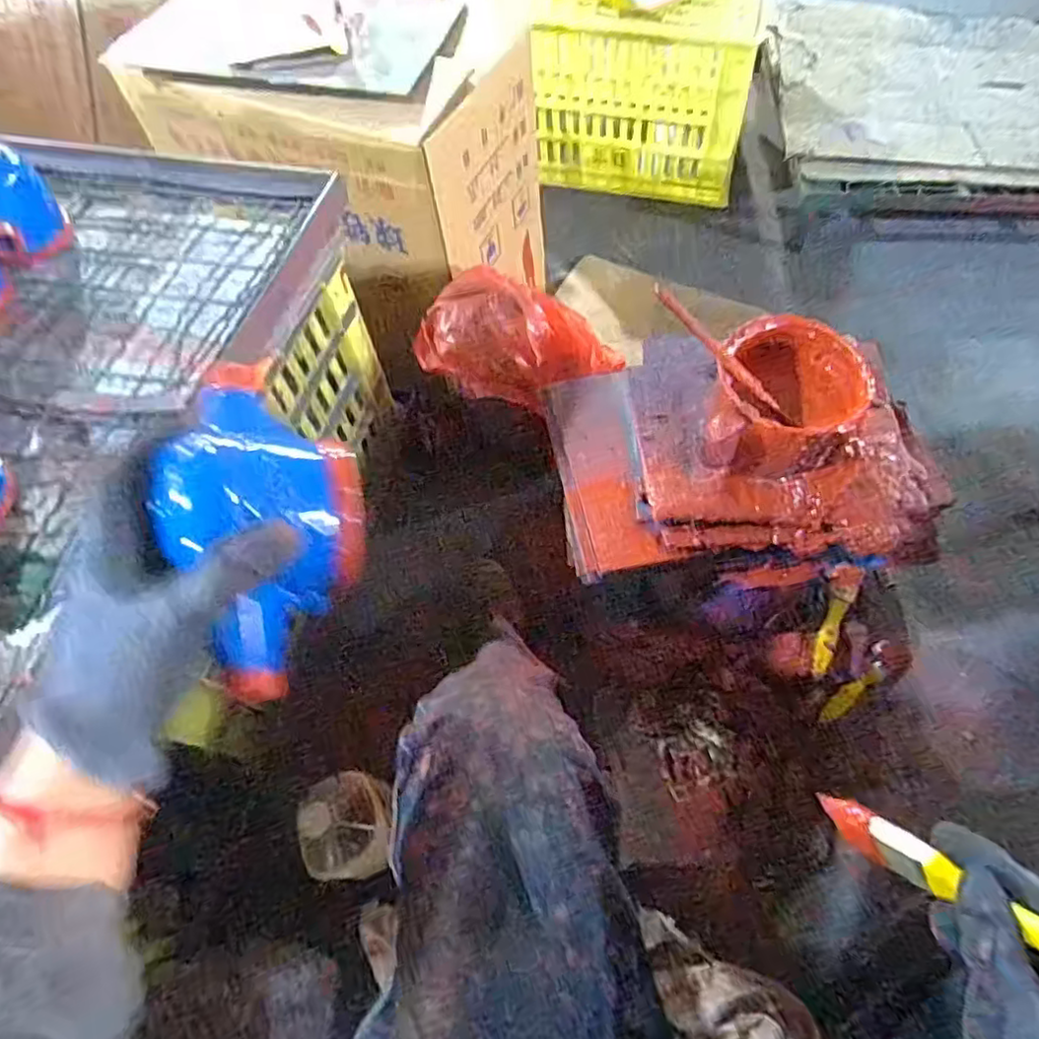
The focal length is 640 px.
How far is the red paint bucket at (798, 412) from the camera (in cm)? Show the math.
Edge pixels: (713, 398), (880, 397)
Physical span ≈ 16.6 cm
Span in pixels = √((880 − 713)² + (398 − 397)²) = 167 px
Depth = focal length × physical span / span in pixels = 640 × 16.6 / 167 = 63.6 cm
